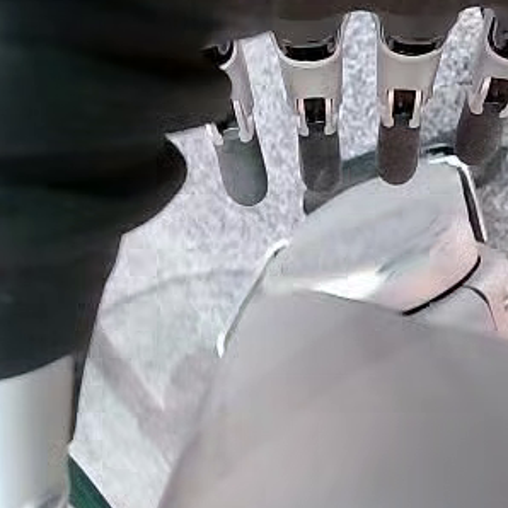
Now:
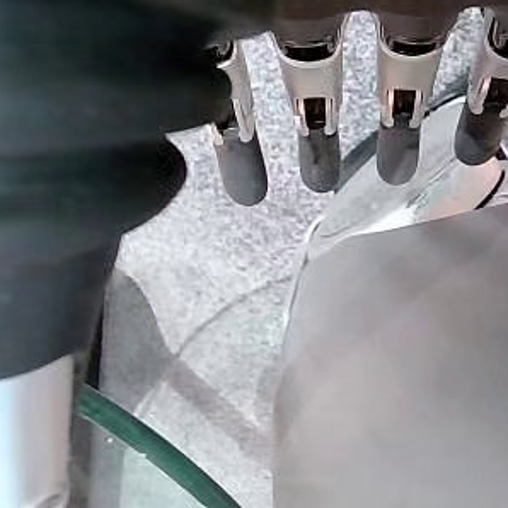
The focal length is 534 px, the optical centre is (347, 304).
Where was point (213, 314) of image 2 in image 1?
[147, 288]
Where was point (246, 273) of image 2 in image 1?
[192, 255]
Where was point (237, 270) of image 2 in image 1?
[184, 250]
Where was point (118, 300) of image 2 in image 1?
hidden
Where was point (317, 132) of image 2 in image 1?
on the gripper
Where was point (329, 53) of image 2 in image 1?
on the gripper
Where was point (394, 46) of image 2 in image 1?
on the gripper
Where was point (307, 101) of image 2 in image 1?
on the gripper
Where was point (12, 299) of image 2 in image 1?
on the gripper
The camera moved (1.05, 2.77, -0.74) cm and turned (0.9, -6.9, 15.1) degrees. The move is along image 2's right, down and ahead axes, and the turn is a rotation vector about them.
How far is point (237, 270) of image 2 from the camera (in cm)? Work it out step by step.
Same point in image 1: (184, 250)
Lens distortion: small
Corrected for the turn = (184, 250) rotated by (-0.9, 6.9, -15.1) degrees = (245, 295)
Shift in y = 295 - 270 = 25 px
Pixels from centre = 295 - 304 = -9 px
Depth = (focal length × move down - pixels from centre × move ahead) / shift = (534 × 2.77 - (-9) × (-0.74)) / 25 = (1479.18 - 6.66) / 25 = 1472.52 / 25 = 58.9 cm
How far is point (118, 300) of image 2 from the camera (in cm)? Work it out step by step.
Same point in image 1: hidden, so can't triangulate
Depth ≈ 63.5 cm
